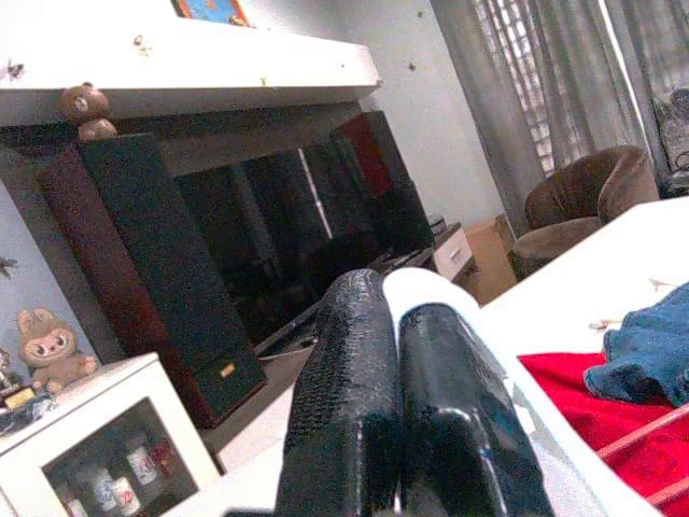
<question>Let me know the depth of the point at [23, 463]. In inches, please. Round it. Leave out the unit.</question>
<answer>35</answer>
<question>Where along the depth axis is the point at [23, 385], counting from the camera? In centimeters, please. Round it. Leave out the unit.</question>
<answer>122</answer>
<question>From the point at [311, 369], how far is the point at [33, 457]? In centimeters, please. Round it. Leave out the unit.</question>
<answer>114</answer>
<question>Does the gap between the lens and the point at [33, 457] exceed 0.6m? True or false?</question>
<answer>True.</answer>
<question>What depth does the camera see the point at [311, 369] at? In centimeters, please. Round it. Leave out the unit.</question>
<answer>7</answer>
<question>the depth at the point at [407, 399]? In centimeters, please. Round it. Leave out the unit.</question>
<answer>6</answer>
